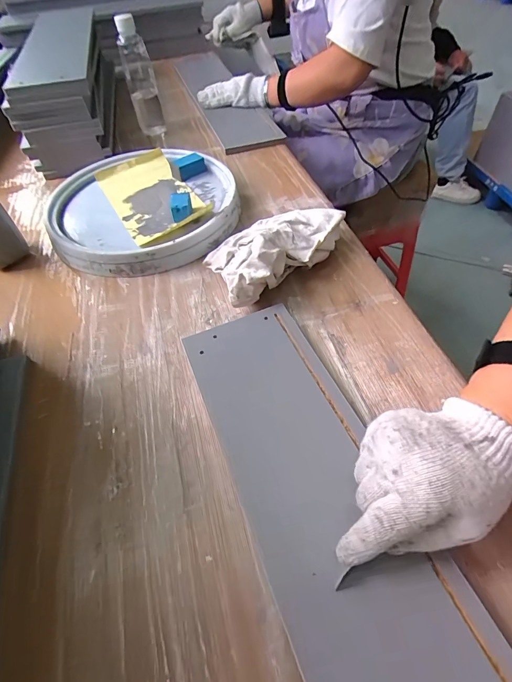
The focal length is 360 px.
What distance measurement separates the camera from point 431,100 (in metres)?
0.893

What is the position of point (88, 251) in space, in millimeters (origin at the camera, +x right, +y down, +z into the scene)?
(-228, -122, 485)

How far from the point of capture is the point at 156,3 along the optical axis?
46.07 inches

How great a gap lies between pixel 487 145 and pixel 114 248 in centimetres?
206.8

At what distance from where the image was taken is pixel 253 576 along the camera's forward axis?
0.909ft

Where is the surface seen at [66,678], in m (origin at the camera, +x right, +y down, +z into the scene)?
(-0.132, 0.235, 0.248)

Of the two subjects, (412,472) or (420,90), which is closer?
(412,472)

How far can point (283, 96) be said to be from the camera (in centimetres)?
80.3

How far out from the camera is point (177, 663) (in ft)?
0.815

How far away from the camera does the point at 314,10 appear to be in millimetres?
740

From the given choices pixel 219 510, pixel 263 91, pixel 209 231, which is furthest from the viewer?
pixel 263 91

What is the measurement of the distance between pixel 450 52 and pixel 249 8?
51.72 inches

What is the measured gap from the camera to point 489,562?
0.272 metres

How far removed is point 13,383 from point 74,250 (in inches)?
8.00

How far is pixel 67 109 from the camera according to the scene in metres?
0.625

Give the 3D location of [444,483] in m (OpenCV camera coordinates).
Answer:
(0.118, 0.089, 0.222)

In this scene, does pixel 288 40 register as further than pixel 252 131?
Yes

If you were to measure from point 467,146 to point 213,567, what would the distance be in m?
2.315

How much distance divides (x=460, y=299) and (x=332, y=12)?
1420 millimetres

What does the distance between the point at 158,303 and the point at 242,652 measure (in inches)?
14.27

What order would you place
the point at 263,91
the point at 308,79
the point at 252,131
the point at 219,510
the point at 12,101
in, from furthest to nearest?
the point at 252,131, the point at 263,91, the point at 308,79, the point at 12,101, the point at 219,510

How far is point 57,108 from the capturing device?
620 millimetres

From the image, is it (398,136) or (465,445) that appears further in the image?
(398,136)
